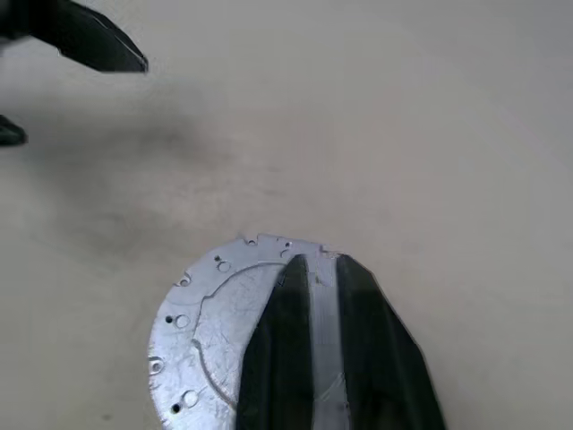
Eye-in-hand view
Along the viewing direction, how far away is the lid near (225, 359)?
Options: 0.41 m | 0.10 m | 0.20 m | 0.05 m
0.10 m
Looking at this photo, what's the depth of pixel (322, 202)?
Options: 0.21 m | 0.12 m
0.21 m
Can you measure pixel (288, 196) to pixel (322, 202)?
Options: 0.02 m | 0.01 m
0.02 m
What's the distance from my viewpoint to pixel (217, 250)?
Options: 0.13 m | 0.06 m
0.13 m
Say whether pixel (288, 196) sits closer to the lens than pixel (303, 256) does.
Options: No | Yes
No
